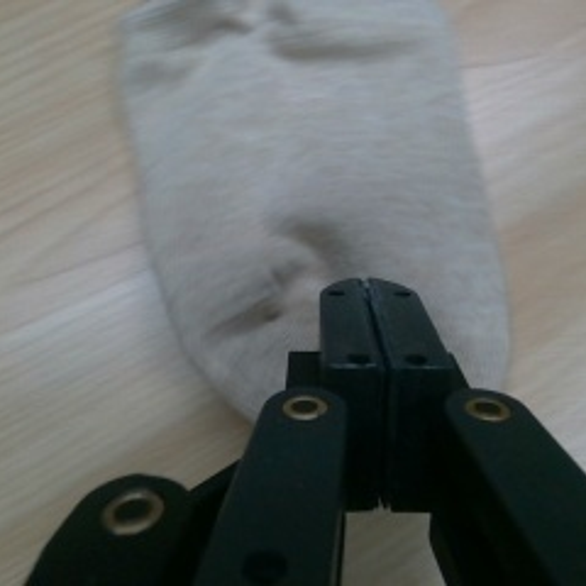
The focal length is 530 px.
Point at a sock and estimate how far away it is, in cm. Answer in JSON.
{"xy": [311, 177], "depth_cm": 11.8}
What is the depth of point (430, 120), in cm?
12.8
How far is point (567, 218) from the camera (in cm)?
13.1
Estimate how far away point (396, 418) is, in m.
0.075
